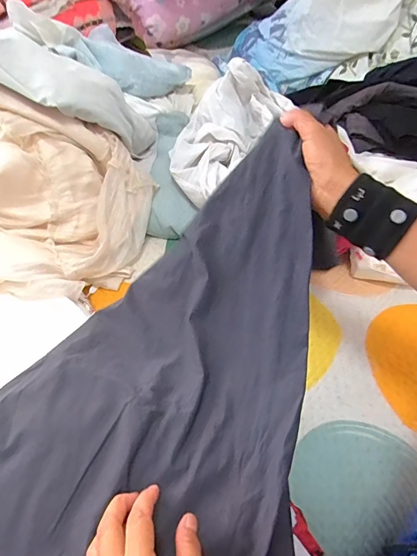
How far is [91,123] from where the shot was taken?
1.984 ft

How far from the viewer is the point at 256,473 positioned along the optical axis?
328 mm

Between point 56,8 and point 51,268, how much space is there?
0.870 m

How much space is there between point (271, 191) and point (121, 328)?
0.216 meters

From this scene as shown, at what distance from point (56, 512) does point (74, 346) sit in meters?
0.152

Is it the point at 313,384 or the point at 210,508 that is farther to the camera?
the point at 313,384

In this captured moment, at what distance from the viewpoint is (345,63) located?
36.86 inches

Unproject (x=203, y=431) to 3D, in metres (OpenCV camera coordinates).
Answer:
(-0.005, 0.140, 0.345)

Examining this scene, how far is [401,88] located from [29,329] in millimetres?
804

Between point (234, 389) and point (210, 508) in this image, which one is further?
point (234, 389)

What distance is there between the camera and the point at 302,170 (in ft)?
1.260

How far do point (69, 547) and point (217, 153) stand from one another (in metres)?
0.551

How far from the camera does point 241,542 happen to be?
0.295 meters

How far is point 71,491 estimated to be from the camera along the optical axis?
0.294 metres

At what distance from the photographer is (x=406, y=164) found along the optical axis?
69.7cm

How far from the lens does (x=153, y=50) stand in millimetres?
1030

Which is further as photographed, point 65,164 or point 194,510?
point 65,164

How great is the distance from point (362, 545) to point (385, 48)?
975 millimetres

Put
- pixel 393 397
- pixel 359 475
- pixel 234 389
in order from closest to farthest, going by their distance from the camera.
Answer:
pixel 234 389, pixel 359 475, pixel 393 397

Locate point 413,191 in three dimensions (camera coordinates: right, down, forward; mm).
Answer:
(350, -147, 675)

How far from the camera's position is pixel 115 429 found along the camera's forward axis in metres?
0.330

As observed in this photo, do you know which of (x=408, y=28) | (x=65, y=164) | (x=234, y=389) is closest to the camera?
(x=234, y=389)

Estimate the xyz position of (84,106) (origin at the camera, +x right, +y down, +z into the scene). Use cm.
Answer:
(-18.7, -25.5, 56.8)
